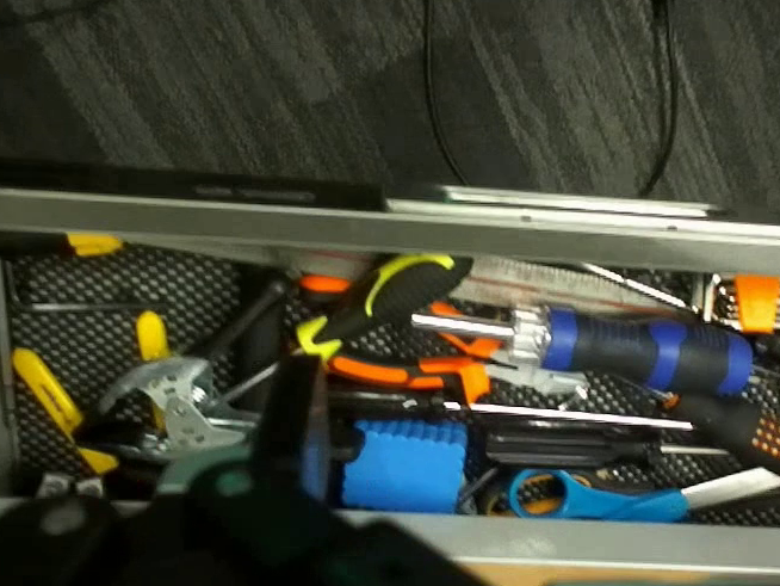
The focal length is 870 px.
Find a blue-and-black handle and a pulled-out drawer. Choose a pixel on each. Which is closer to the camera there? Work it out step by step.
Blue-and-black handle: pixel (644, 353), depth ≈ 49.9 cm
Pulled-out drawer: pixel (131, 216), depth ≈ 44.2 cm
Comparison: 44.2 < 49.9
Closer to the camera: pulled-out drawer
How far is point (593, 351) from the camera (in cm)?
50.2
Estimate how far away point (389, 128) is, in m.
1.49
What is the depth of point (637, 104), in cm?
148.4
